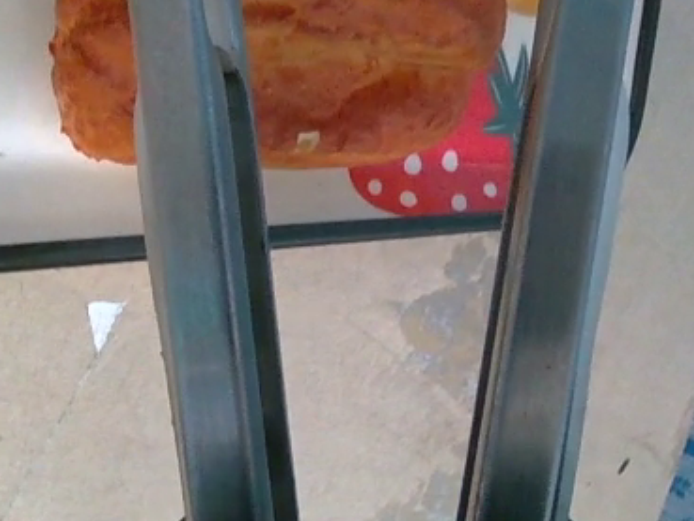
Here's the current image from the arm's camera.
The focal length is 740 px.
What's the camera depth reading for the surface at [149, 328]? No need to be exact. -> 8 inches.
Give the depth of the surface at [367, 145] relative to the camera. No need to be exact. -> 8 inches.
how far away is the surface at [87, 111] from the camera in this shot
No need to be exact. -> 6 inches.
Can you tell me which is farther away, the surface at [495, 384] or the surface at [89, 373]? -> The surface at [89, 373].
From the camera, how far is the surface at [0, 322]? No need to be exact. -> 7 inches.
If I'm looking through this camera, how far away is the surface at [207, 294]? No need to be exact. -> 3 inches.
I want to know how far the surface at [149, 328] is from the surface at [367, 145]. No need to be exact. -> 3 inches.
